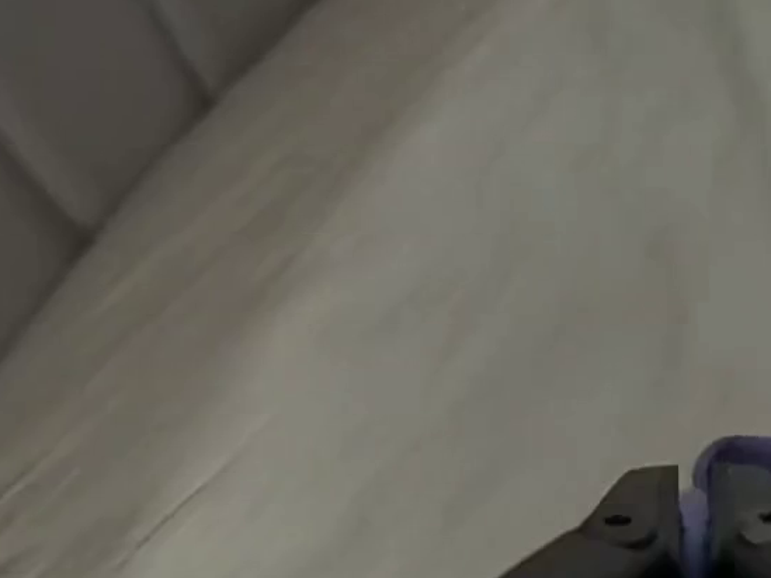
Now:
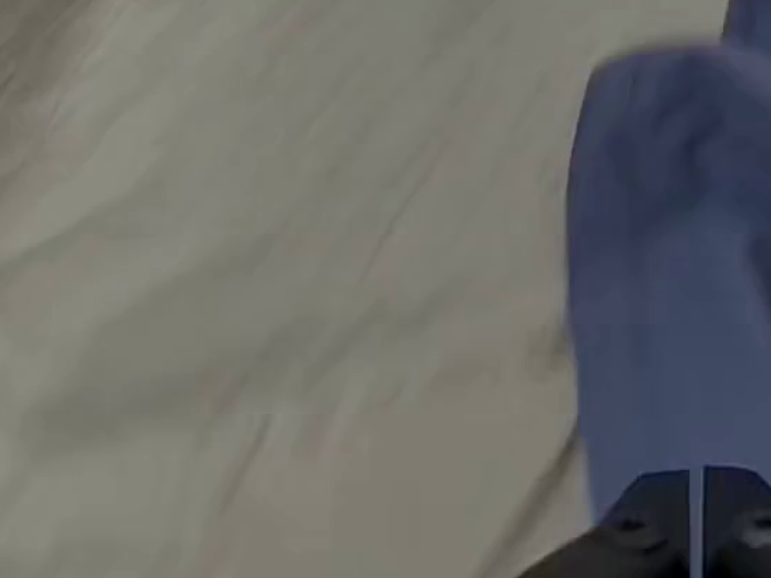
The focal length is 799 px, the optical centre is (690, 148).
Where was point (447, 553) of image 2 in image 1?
out of view
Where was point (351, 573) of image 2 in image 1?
out of view
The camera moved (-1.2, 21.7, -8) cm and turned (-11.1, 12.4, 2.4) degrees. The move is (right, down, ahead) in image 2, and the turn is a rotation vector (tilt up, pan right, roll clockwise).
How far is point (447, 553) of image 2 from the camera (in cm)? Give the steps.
Same point in image 1: out of view, so can't triangulate
Estimated depth ≈ 16.9 cm
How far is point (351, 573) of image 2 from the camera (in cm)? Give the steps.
Same point in image 1: out of view, so can't triangulate
Estimated depth ≈ 16.6 cm
